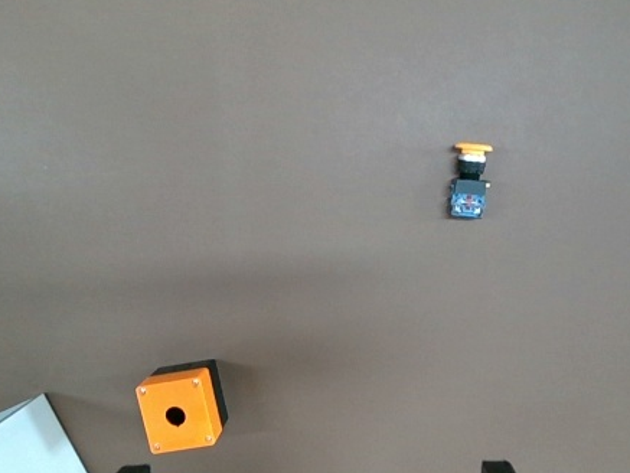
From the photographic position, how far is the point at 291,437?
0.646 m

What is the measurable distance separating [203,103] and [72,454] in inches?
17.11

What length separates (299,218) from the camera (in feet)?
2.031

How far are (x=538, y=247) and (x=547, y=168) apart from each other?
0.283 feet

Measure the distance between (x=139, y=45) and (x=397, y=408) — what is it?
0.490 meters

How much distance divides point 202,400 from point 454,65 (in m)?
0.441

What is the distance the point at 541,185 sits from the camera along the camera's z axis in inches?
23.29

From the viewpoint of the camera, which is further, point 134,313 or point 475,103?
point 134,313

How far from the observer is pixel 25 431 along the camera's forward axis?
604 mm

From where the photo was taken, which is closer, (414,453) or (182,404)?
(182,404)

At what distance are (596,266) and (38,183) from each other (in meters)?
0.625

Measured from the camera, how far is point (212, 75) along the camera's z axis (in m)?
0.612

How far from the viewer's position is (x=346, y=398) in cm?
63.6

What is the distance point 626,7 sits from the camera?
56.5 cm

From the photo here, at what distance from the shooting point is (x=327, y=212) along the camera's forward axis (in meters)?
0.616

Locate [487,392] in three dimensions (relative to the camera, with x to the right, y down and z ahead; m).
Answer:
(0.199, 0.180, 0.620)

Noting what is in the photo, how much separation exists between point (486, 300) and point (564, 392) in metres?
0.144

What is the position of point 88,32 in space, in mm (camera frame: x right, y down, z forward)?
(-239, -216, 619)

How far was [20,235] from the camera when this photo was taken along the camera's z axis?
64.9cm

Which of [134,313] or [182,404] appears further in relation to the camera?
[134,313]

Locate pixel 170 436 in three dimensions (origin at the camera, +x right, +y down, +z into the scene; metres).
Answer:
(-0.153, 0.213, 0.593)
